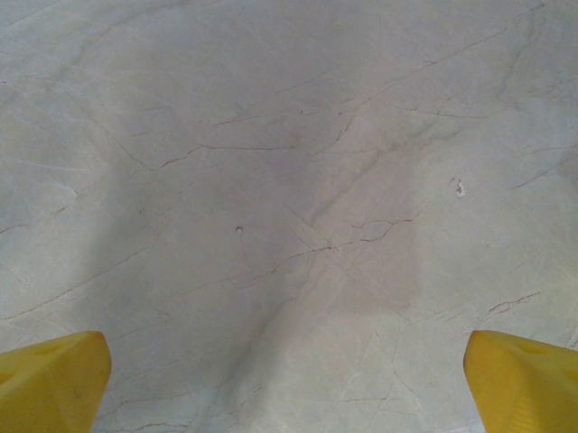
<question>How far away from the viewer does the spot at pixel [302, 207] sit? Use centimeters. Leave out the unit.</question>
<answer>21.4</answer>
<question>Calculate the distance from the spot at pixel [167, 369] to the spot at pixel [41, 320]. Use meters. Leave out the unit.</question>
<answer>0.078</answer>
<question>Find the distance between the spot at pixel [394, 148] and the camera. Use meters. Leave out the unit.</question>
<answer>0.223</answer>
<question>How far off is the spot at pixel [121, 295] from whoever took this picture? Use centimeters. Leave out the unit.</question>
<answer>20.1</answer>
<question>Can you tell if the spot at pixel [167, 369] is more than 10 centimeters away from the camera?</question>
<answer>yes</answer>
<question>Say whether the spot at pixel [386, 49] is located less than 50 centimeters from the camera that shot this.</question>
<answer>yes</answer>
